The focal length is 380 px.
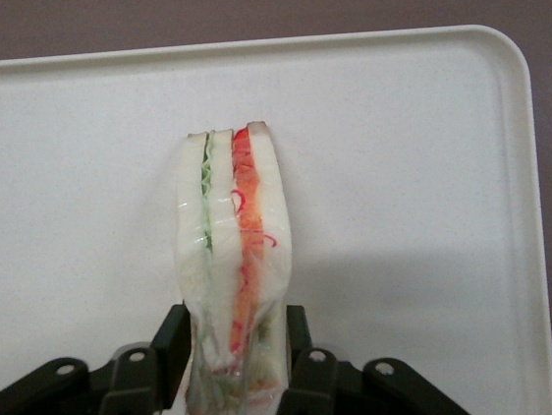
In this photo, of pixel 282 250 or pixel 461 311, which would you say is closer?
pixel 282 250

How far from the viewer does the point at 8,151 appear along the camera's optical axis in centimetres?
21.4

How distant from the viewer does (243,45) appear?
0.217 meters

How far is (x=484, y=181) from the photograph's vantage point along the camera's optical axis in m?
0.234

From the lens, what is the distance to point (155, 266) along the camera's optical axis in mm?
222

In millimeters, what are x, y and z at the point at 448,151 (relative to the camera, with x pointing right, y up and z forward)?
(104, 34, 232)

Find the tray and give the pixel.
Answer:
(422, 157)

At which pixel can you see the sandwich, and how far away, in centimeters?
(233,227), 15.0 centimeters

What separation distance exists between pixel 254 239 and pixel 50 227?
5.54 inches

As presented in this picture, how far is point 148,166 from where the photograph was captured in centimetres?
22.0

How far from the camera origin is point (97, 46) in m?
0.219

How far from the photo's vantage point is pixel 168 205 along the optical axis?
8.71 inches

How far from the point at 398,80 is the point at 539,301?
0.161 metres

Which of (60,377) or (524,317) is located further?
(524,317)

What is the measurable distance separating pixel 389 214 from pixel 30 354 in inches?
8.89

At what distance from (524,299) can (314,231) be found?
137mm

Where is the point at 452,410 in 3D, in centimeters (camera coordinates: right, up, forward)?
(4.3, -4.9, 9.3)

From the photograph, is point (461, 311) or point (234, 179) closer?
point (234, 179)

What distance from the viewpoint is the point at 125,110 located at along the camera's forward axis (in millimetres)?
218
